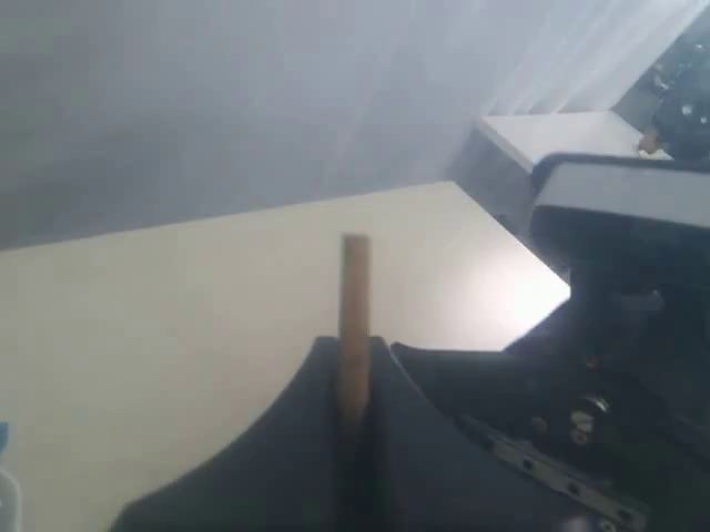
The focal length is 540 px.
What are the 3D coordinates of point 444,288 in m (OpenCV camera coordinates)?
(0.115, 0.060, 0.690)

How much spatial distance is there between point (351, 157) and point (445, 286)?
502mm

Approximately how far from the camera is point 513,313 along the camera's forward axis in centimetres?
72.7

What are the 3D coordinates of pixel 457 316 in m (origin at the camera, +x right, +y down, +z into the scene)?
(0.125, 0.090, 0.656)

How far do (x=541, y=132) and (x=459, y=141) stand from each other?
250 millimetres

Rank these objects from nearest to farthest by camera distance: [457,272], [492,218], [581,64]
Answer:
1. [457,272]
2. [492,218]
3. [581,64]

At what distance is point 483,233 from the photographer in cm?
87.7

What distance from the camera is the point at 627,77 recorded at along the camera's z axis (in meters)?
1.797

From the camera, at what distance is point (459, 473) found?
65mm

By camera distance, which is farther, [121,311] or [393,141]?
[393,141]

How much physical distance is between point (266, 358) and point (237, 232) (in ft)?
0.537

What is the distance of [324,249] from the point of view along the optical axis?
0.630 meters

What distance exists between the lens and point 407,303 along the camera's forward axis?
627 millimetres

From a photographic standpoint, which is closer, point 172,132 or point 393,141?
point 172,132

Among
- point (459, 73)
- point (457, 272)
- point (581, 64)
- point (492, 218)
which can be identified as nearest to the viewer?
point (457, 272)

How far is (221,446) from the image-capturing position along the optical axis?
1.273 ft

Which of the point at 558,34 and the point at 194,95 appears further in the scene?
the point at 558,34

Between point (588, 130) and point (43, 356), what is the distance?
168.3cm

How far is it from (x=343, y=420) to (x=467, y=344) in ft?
1.828

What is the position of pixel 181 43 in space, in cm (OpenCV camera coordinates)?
(-21.9, -25.2, 70.2)

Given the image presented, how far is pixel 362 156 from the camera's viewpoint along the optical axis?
1148 mm

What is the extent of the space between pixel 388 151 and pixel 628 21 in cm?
82.0

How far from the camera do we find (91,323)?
413mm
